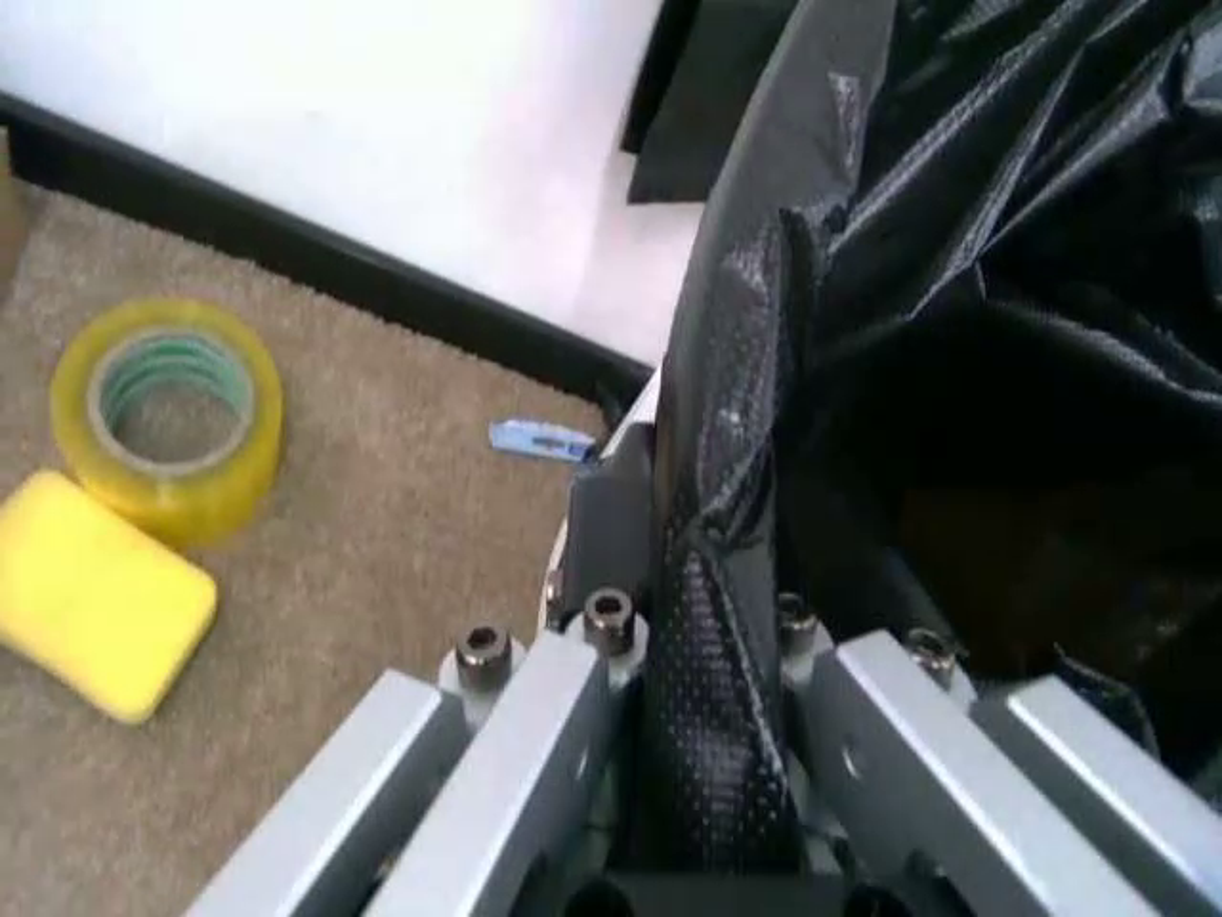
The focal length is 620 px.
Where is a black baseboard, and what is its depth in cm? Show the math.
Location: (65, 157)
Edge pixels: (303, 284), (326, 230)
Size in pixels = √((326 − 303)² + (284 − 230)²) = 59 px
Actual size ≈ 4.4 cm
Depth = focal length × actual size ÷ size in pixels = 620 × 4.4 ÷ 59 = 46.2 cm
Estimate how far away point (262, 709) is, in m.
0.381
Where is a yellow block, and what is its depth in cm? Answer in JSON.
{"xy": [104, 606], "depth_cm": 34.2}
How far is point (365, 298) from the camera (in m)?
0.517
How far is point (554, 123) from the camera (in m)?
0.428
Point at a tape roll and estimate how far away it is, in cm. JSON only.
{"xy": [142, 344], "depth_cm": 39.9}
